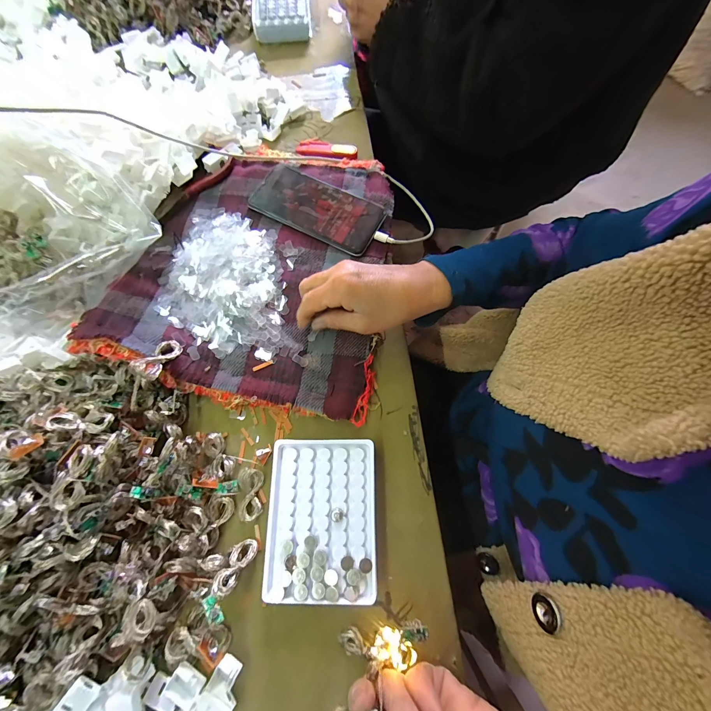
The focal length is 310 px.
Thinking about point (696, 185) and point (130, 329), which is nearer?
point (696, 185)

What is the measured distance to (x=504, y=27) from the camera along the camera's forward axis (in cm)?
37.2

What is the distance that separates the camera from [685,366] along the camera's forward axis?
0.178 m

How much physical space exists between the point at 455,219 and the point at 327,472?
619 millimetres

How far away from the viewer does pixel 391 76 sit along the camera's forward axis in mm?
466

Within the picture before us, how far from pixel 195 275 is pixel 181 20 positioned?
18.37 inches

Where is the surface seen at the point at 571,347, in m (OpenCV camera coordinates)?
(0.167, -0.006, 0.240)

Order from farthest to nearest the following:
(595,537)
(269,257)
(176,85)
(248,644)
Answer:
1. (176,85)
2. (269,257)
3. (248,644)
4. (595,537)

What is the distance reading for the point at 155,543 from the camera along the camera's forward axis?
0.278 metres

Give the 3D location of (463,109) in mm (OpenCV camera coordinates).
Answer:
(152, -346, 438)

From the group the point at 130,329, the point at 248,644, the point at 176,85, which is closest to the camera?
the point at 248,644

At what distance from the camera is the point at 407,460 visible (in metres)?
0.309

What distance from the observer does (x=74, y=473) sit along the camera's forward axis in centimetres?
24.1

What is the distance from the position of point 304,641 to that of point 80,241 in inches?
18.61

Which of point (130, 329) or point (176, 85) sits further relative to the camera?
point (176, 85)

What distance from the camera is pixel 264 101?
44.7 cm

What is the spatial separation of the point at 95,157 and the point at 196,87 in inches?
9.00

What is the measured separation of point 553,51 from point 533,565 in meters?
0.542

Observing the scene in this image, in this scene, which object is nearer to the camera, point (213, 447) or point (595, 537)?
point (595, 537)

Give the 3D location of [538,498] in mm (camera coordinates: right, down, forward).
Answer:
(151, 118, 257)

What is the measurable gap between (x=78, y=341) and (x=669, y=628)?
478mm

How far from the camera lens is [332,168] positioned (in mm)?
413

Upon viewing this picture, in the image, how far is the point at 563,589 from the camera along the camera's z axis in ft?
0.739
